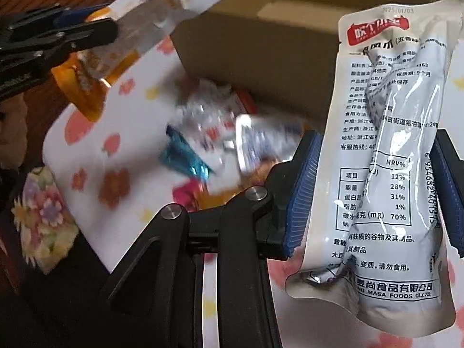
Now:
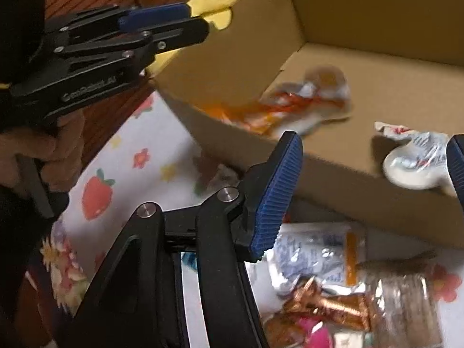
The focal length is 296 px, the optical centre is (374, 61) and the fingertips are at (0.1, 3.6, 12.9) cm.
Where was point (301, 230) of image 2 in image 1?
[265, 121]
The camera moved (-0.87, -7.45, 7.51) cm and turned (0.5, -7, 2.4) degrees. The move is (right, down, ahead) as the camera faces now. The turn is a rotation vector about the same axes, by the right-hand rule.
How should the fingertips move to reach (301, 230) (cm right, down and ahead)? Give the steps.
In image 1: (265, 121)
Lens distortion: too large to triangulate
Depth ≈ 21.1 cm
Right of the camera ≈ -6.1 cm
Down from the camera ≈ 14.1 cm
From the fingertips = (right, down, depth) - fingertips = (-6.1, 14.1, 21.1) - (0.1, 3.6, 12.9) = (-6.2, 10.5, 8.2) cm
Between the fingers? no
